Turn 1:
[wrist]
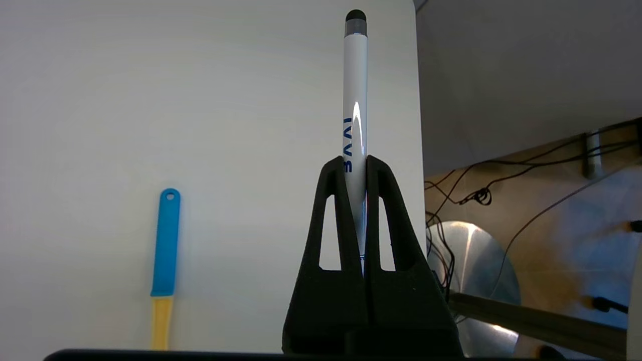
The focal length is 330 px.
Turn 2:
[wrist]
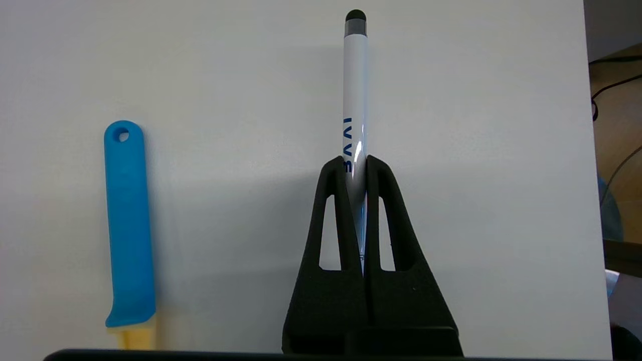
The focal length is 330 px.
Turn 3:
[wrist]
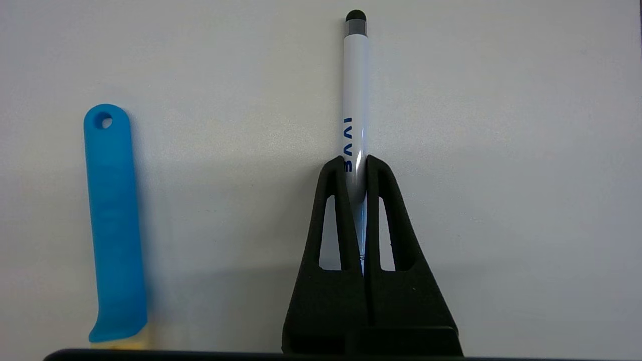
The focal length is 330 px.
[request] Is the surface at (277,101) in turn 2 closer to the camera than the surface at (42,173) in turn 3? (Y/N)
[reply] N
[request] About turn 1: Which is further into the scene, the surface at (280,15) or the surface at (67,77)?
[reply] surface at (280,15)
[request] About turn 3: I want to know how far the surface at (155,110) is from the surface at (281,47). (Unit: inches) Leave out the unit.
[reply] 2.3
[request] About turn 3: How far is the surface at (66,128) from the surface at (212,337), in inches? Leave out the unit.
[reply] 4.0
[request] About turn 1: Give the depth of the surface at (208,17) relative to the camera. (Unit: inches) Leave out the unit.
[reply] 13.7
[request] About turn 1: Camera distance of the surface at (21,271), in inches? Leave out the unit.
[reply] 10.1
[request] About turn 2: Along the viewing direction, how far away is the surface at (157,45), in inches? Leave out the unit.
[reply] 7.9
